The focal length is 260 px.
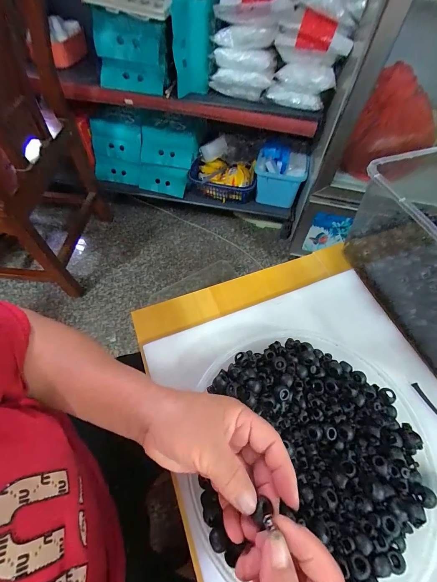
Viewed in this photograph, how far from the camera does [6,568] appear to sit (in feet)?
0.475

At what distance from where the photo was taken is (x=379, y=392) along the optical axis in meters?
0.280

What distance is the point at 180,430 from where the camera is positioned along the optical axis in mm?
193

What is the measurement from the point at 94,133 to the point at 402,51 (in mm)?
1335

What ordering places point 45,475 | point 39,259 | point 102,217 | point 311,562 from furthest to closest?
point 102,217 → point 39,259 → point 45,475 → point 311,562

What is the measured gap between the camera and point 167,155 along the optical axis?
3.754 ft

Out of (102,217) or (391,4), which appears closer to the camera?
(391,4)

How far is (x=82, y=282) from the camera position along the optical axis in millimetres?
1070

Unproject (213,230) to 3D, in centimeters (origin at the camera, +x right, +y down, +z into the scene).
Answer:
(-2.5, -29.1, 127.0)

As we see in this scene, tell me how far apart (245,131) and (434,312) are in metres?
1.102

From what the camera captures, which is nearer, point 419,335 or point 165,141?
point 419,335

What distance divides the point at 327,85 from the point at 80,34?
1184 mm

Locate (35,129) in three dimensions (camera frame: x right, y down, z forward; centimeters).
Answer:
(-65.7, -58.0, 94.9)

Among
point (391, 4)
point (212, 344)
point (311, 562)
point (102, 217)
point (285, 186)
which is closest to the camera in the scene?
point (311, 562)

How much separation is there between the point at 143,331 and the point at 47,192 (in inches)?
49.11

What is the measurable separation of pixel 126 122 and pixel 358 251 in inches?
46.65

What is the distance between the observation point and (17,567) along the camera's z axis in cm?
14.9

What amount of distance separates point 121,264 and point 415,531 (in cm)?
113.2

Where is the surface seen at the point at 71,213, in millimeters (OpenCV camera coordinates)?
(-729, -382, 1307)

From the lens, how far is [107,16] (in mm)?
1076

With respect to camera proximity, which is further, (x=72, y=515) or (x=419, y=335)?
(x=419, y=335)

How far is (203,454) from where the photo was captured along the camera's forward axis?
18.2 cm

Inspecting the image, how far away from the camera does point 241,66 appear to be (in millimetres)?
946
